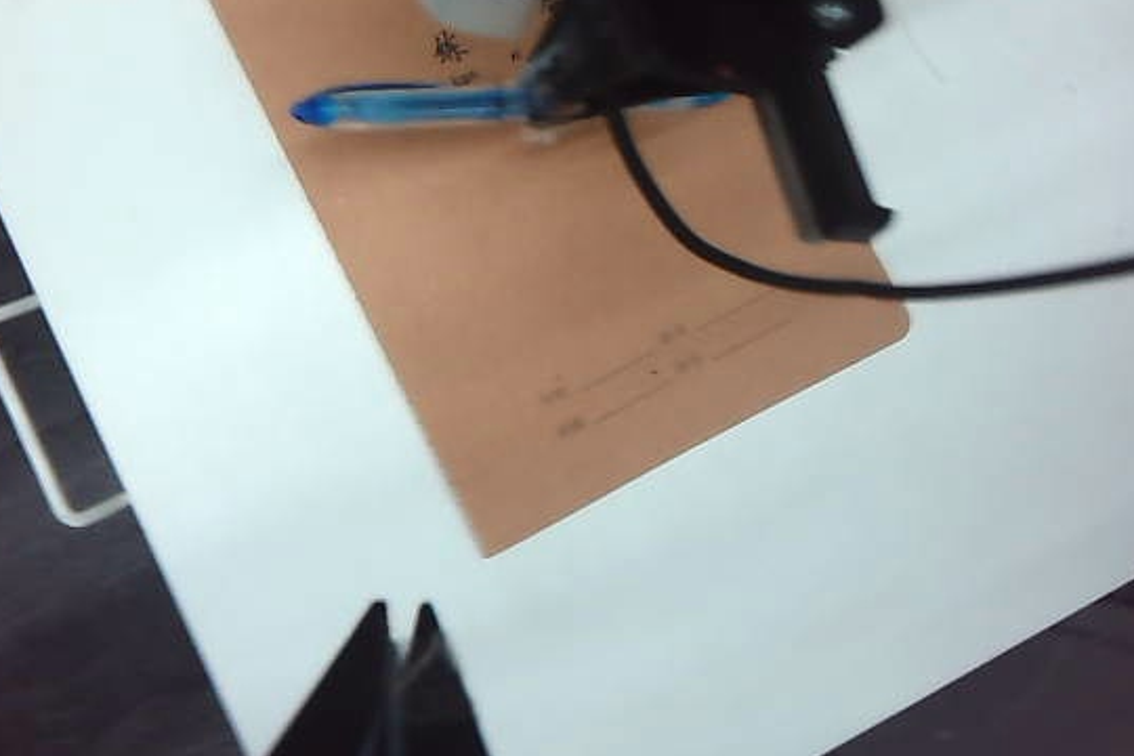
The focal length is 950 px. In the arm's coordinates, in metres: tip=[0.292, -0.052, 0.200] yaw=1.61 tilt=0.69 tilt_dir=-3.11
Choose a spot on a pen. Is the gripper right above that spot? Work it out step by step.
Pen: pixel (381, 103)
Going straight down, the gripper lands at: (457, 493)
Offset right in the picture: about -0.025 m
Offset up in the picture: about 0.122 m
Picture right, in the arm's axes = (cos(yaw), sin(yaw)) = (cos(1.61), sin(1.61)) = (-0.039, 0.999)
Picture up, in the arm's axes = (-sin(yaw), cos(yaw)) = (-0.999, -0.039)
Move = offset right * picture right + offset up * picture up = -0.025 * (-0.039, 0.999) + 0.122 * (-0.999, -0.039) = (-0.121, -0.030) m
New position = tip + move = (0.292, -0.052) + (-0.121, -0.030) = (0.171, -0.082) m
Length of the move = sqrt((-0.121)^2 + (-0.030)^2) = 0.125 m
Lined up (within 0.02 m)? 0.125 >= 0.02, so no
